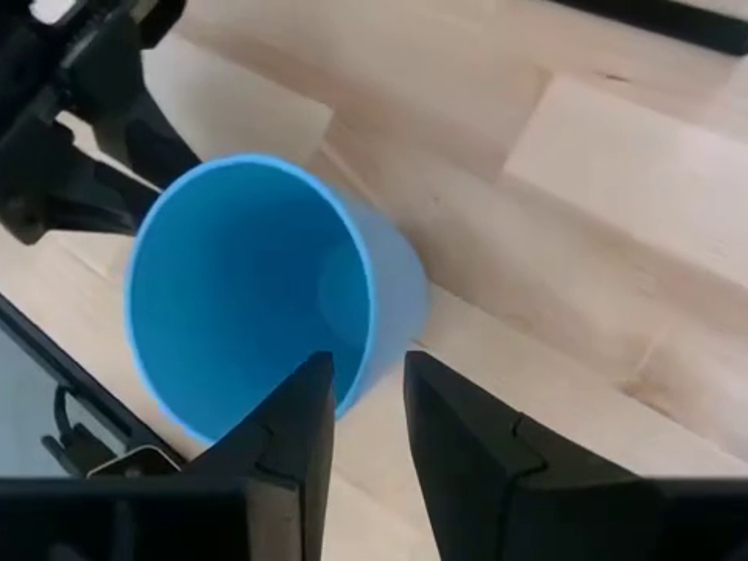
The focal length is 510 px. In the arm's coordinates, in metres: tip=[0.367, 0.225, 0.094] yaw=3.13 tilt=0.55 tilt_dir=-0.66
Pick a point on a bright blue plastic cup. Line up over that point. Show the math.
Bright blue plastic cup: pixel (337, 296)
Going straight down, the gripper lands at: (468, 323)
Gap right in the picture: about -0.055 m
Gap up in the picture: about 0.009 m
Picture right, in the arm's axes = (cos(yaw), sin(yaw)) = (cos(3.13), sin(3.13)) = (-1.000, 0.012)
Picture up, in the arm's axes = (-sin(yaw), cos(yaw)) = (-0.012, -1.000)
Move = gap right * picture right + gap up * picture up = -0.055 * (-1.000, 0.012) + 0.009 * (-0.012, -1.000) = (0.055, -0.010) m
New position = tip + move = (0.367, 0.225) + (0.055, -0.010) = (0.422, 0.215) m
Length of the move = sqrt(0.055^2 + (-0.010)^2) = 0.056 m
Lined up already (within 0.02 m)? 0.056 >= 0.02, so no
